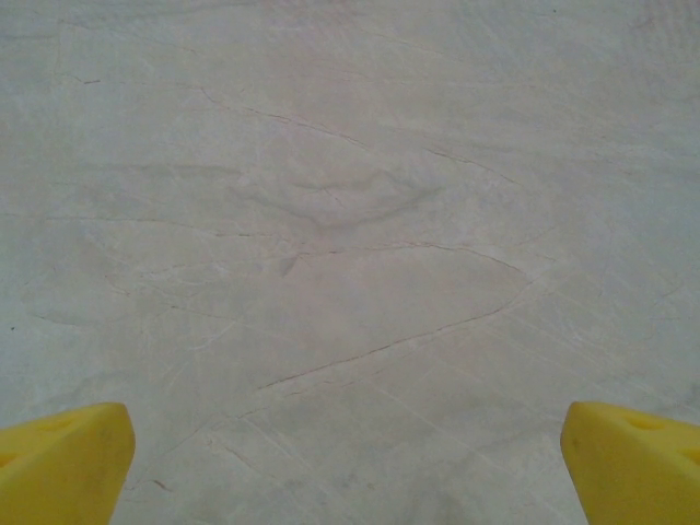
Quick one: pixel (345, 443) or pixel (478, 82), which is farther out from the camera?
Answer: Pixel (478, 82)
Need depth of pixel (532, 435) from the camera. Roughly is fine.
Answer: 142 millimeters
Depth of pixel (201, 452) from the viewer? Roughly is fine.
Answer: 135 millimeters
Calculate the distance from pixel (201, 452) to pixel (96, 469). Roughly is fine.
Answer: 58 millimeters
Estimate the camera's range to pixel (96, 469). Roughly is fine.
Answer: 81 millimeters
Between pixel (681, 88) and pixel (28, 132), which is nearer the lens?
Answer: Pixel (28, 132)
